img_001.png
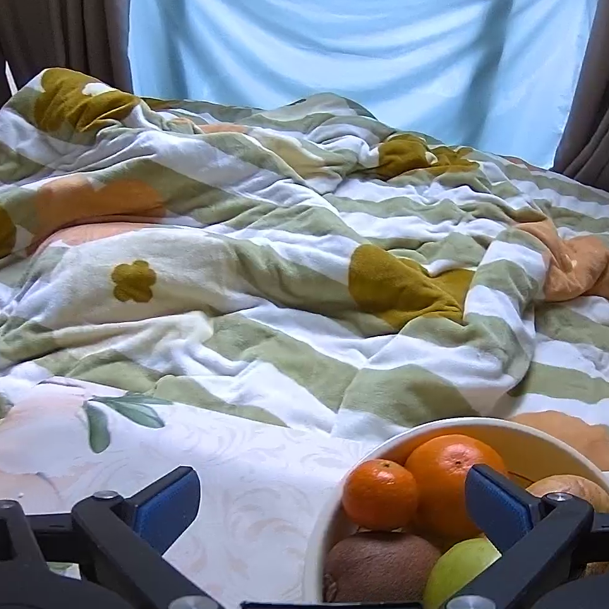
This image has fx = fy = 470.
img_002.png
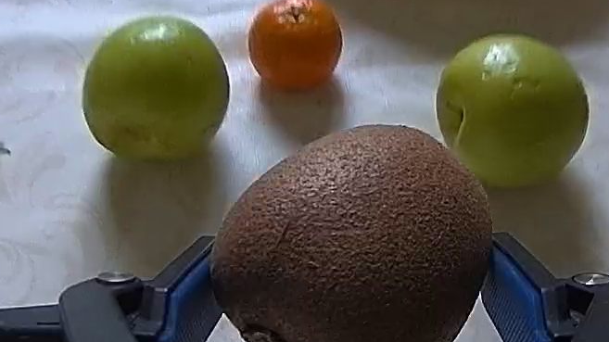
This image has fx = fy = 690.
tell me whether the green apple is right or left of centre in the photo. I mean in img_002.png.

left

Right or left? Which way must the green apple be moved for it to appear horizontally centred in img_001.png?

left

